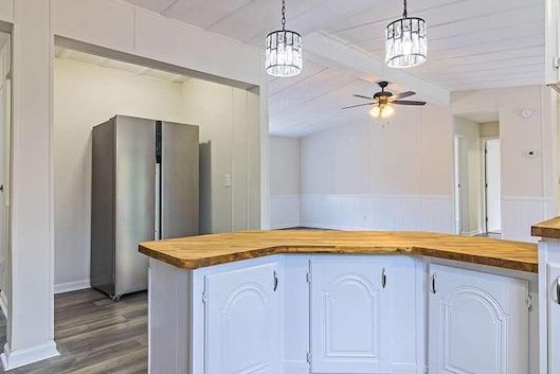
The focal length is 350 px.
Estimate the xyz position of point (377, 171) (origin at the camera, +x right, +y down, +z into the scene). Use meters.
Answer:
(2.16, -0.35, 7.72)

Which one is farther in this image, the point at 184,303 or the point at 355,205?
the point at 355,205

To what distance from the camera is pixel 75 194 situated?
3.86 m

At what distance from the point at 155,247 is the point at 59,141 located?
2.83 metres

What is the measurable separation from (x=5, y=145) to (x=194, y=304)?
9.05 ft

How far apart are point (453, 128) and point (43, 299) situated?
6.71 metres

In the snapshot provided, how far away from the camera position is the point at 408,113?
711 cm

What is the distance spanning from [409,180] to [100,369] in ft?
21.2

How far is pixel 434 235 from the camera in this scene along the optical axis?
209 centimetres

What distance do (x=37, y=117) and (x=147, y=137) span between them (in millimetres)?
1466

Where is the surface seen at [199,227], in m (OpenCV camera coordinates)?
(-0.97, 0.49, 4.15)

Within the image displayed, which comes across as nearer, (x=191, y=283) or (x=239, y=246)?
(x=191, y=283)

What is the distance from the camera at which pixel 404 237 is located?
6.58 ft

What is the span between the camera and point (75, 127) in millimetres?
3868

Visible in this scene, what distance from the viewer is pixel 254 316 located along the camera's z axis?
5.48 feet

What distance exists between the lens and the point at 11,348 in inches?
83.0

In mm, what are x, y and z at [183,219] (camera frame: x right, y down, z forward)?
(-1087, 372, 3897)

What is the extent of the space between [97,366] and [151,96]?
3.21m

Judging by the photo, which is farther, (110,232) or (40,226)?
(110,232)

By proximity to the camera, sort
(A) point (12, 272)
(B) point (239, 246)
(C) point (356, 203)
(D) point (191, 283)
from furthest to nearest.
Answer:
(C) point (356, 203) > (A) point (12, 272) > (B) point (239, 246) > (D) point (191, 283)

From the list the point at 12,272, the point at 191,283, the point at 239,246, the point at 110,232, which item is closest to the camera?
the point at 191,283

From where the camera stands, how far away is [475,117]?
6.83 meters

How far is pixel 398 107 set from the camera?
281 inches
